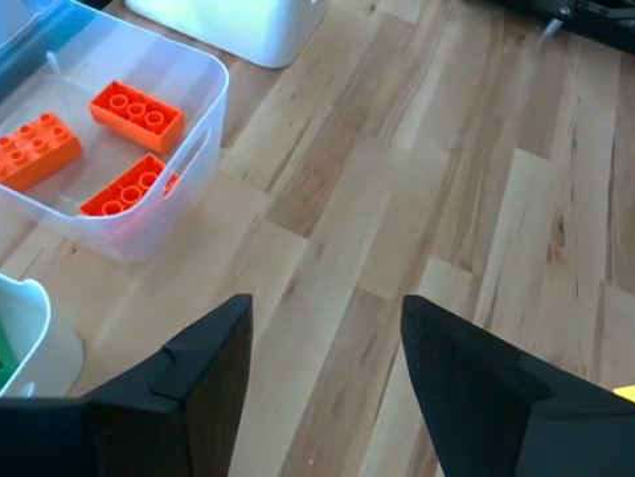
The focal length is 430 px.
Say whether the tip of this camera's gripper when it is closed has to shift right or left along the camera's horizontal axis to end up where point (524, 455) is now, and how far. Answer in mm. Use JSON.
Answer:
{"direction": "right", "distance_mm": 25}

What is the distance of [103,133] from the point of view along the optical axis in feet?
1.10

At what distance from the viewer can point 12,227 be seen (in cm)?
29.0

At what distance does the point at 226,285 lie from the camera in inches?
11.67

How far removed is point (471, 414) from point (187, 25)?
0.42 m

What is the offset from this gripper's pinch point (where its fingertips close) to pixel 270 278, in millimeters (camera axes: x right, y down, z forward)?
(-38, 9, 194)

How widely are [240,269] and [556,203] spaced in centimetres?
27.4

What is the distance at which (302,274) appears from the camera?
30.9cm

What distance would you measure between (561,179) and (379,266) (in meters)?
0.20

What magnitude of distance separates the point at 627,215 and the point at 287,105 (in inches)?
12.23

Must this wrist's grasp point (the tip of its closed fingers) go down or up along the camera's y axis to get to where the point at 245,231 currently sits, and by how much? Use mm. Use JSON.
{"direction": "up", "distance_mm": 26}

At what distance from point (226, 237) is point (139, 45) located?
21.2 centimetres

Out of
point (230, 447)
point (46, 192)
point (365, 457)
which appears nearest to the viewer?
point (230, 447)

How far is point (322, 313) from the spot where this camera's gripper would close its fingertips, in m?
0.19

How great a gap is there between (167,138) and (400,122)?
20.4 centimetres

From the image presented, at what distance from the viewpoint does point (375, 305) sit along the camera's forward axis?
307mm

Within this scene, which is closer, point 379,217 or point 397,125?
point 379,217

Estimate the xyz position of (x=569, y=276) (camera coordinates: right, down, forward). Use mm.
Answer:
(197, 30, 343)

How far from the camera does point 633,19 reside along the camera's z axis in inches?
18.35

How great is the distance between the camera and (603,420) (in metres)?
0.05

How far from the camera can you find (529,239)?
35.4 centimetres

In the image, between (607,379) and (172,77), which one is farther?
(172,77)

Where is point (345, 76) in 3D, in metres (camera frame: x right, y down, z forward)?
(0.026, -0.153, 0.408)

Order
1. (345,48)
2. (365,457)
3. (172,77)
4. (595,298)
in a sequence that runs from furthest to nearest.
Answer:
1. (345,48)
2. (172,77)
3. (595,298)
4. (365,457)

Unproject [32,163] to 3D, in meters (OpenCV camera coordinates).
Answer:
(-0.201, -0.053, 0.291)

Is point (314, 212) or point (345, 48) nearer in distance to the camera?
point (314, 212)

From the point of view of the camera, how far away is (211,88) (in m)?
0.38
